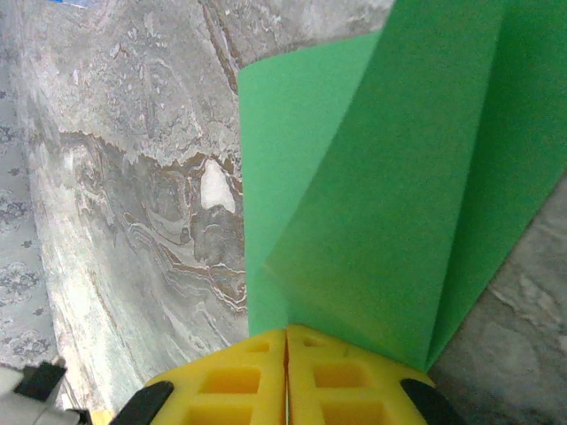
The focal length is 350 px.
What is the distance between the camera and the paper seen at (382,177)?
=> 6.5 centimetres
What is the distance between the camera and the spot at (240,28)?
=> 9.6 centimetres
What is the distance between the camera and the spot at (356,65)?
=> 6.6 centimetres
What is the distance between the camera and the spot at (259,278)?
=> 10.2 centimetres
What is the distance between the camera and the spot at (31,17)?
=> 30.6 centimetres
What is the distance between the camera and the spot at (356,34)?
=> 6.9 centimetres
